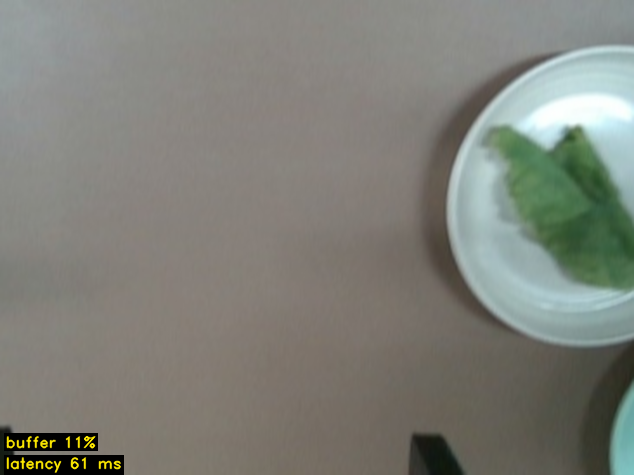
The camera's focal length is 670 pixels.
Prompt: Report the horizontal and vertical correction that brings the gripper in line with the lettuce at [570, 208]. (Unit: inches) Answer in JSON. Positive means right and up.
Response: {"right_in": 8, "up_in": 2}

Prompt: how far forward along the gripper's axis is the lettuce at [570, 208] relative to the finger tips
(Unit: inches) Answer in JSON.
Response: {"value_in": 11}

